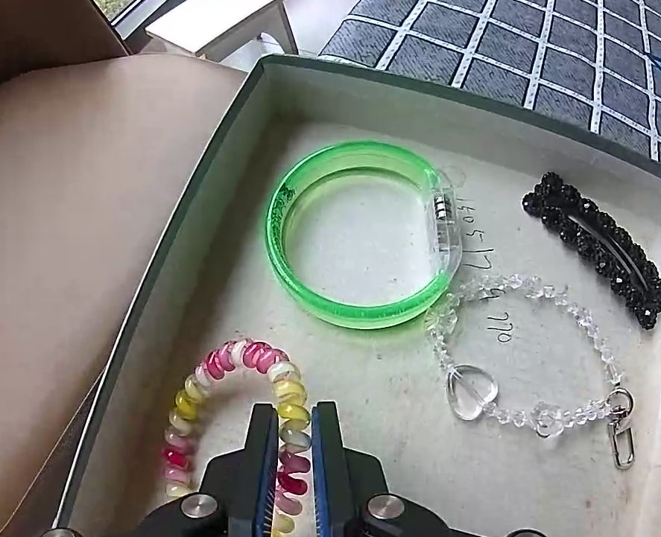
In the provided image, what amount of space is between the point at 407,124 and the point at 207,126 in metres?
0.229

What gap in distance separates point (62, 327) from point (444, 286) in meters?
0.279

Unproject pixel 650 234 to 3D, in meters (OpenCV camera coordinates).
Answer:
(0.158, -0.019, 0.186)

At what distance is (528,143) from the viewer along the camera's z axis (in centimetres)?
18.3

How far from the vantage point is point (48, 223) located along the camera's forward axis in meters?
0.339

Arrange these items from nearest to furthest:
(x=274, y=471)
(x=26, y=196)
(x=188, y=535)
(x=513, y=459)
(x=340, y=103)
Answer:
(x=188, y=535), (x=274, y=471), (x=513, y=459), (x=340, y=103), (x=26, y=196)

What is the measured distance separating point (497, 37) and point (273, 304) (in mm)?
209

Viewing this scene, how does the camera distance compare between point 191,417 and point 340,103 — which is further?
point 340,103

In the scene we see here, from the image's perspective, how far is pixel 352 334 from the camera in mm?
168

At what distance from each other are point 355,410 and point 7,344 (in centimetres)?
29.8

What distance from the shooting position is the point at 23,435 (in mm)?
266

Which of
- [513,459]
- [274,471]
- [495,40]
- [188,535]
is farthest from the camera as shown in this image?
[495,40]

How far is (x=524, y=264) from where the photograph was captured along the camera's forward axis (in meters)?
0.178

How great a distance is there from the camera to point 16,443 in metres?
0.263

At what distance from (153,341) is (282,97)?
4.70 inches

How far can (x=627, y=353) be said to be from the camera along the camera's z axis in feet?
0.533

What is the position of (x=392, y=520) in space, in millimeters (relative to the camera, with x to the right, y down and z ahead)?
(12, 47, 76)

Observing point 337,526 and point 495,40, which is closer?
point 337,526

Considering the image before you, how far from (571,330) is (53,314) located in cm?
33.8

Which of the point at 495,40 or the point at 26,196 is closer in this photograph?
the point at 495,40

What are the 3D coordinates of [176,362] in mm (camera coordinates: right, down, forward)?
(-58, 35, 164)

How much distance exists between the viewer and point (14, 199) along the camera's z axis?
0.354 metres

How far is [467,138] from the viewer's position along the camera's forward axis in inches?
7.57
